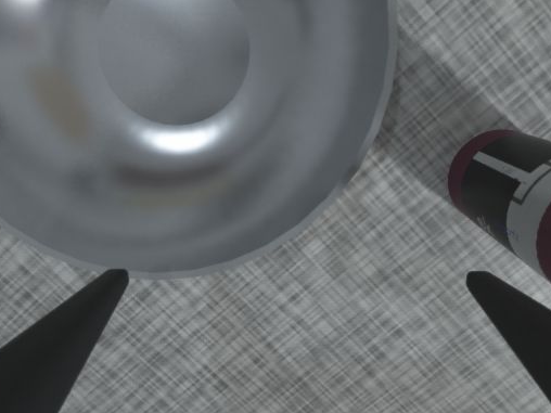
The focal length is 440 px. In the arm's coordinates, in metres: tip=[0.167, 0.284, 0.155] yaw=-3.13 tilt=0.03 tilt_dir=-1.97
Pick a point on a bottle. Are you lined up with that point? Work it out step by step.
Bottle: at (540, 208)
Where the gripper would land: (285, 199)
Offset right in the picture ≈ 0.079 m
Offset up in the picture ≈ 0.019 m, ignoring height (the point only appears below the landing spot because of the viewpoint)
Picture right, in the arm's axes = (cos(yaw), sin(yaw)) = (cos(-3.13), sin(-3.13)) = (-1.000, -0.012)
Picture up, in the arm's axes = (-sin(yaw), cos(yaw)) = (0.012, -1.000)
Move = offset right × picture right + offset up × picture up = 0.079 × (-1.000, -0.012) + 0.019 × (0.012, -1.000) = (-0.079, -0.020) m
New position = tip + move = (0.167, 0.284) + (-0.079, -0.020) = (0.088, 0.264) m
Distance to move = √((-0.079)² + (-0.020)²) = 0.081 m
Lined up (within 0.02 m)? 0.081 ≥ 0.02, so no
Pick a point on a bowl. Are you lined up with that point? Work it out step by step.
Bowl: at (151, 66)
Where the gripper would land: (285, 199)
Offset right in the picture ≈ -0.061 m
Offset up in the picture ≈ 0.065 m
Picture right, in the arm's axes = (cos(yaw), sin(yaw)) = (cos(-3.13), sin(-3.13)) = (-1.000, -0.012)
Picture up, in the arm's axes = (-sin(yaw), cos(yaw)) = (0.012, -1.000)
Move = offset right × picture right + offset up × picture up = -0.061 × (-1.000, -0.012) + 0.065 × (0.012, -1.000) = (0.062, -0.064) m
New position = tip + move = (0.167, 0.284) + (0.062, -0.064) = (0.229, 0.220) m
Distance to move = √(0.062² + (-0.064)²) = 0.089 m
Lined up (within 0.02 m)? 0.089 ≥ 0.02, so no
